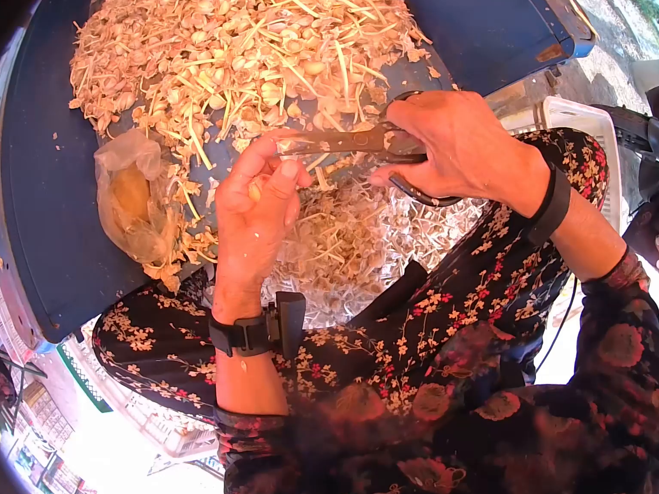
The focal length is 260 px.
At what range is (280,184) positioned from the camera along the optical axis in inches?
8.07

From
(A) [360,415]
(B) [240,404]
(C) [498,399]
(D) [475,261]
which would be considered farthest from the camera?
(D) [475,261]

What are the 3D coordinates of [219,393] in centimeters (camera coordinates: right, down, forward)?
(-11.4, 14.5, 21.9)

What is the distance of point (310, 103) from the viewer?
0.34m

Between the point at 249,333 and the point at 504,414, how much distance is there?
0.24 meters

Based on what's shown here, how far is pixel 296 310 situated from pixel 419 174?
17.3 centimetres

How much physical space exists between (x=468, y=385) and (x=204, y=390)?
0.985 ft

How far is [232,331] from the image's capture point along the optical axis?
0.21 meters

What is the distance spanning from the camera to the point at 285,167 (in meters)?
0.20

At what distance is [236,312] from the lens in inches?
8.32

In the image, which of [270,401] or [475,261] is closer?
[270,401]

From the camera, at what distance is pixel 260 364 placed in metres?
0.23

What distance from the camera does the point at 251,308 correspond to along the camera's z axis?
0.738ft

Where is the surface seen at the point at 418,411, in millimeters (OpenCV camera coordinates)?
(87, 168, 219)

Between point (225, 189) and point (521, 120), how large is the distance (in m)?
0.59

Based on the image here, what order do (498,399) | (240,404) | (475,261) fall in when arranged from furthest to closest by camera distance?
(475,261) > (240,404) > (498,399)

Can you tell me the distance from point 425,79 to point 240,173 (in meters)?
0.34

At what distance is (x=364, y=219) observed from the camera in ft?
1.61

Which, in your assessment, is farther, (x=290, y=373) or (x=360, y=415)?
(x=290, y=373)

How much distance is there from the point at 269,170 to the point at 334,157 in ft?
0.50

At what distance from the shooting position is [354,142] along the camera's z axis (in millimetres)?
198

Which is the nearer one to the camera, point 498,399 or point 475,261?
point 498,399

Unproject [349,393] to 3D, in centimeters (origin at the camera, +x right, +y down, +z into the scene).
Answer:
(1.9, 16.3, 26.1)
